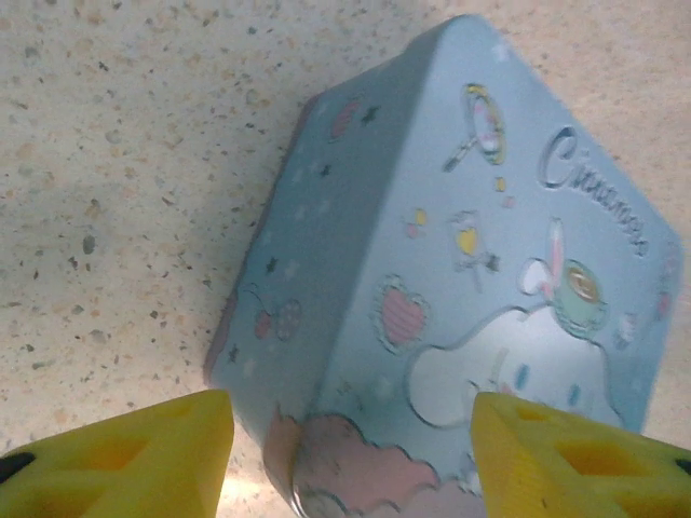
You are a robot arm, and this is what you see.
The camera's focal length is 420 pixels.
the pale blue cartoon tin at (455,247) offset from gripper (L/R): 2.6 centimeters to the right
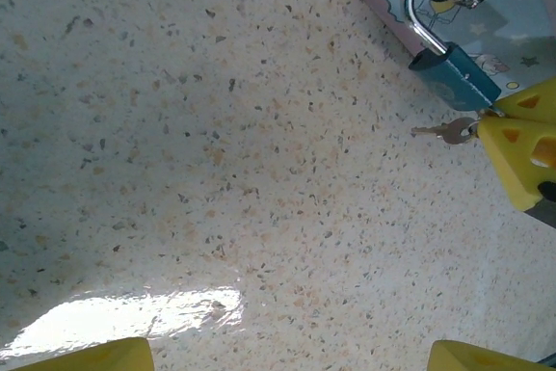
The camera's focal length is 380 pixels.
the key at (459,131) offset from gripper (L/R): 6.9 centimeters to the right
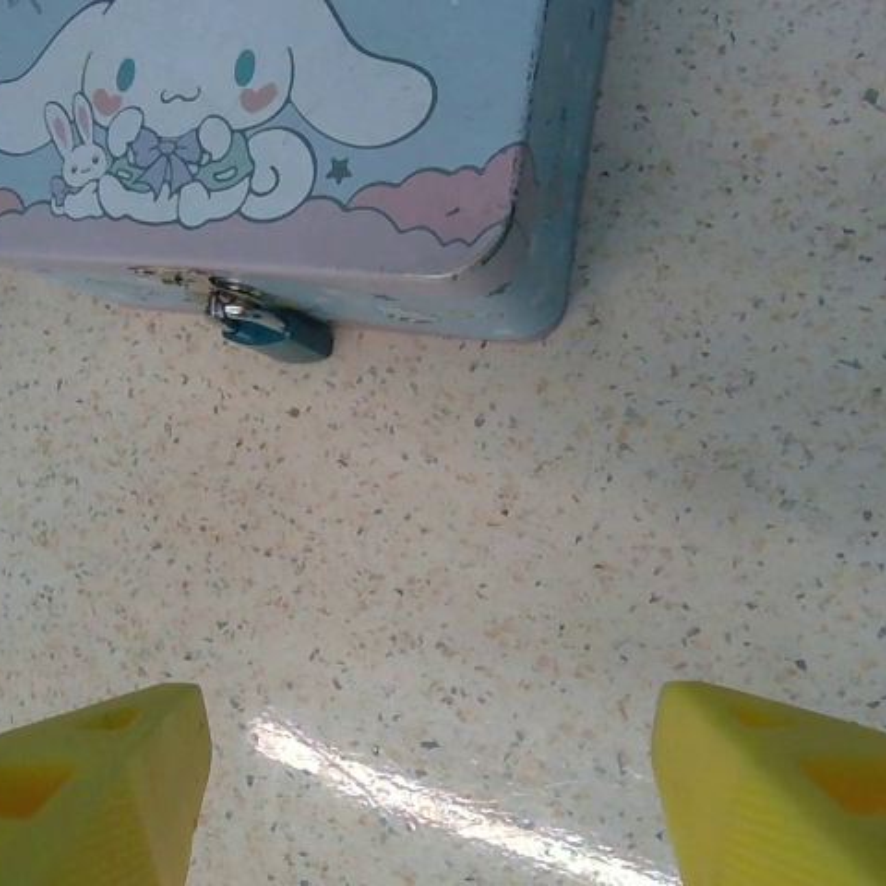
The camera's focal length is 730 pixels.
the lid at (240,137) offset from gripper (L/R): 4.1 centimeters to the left
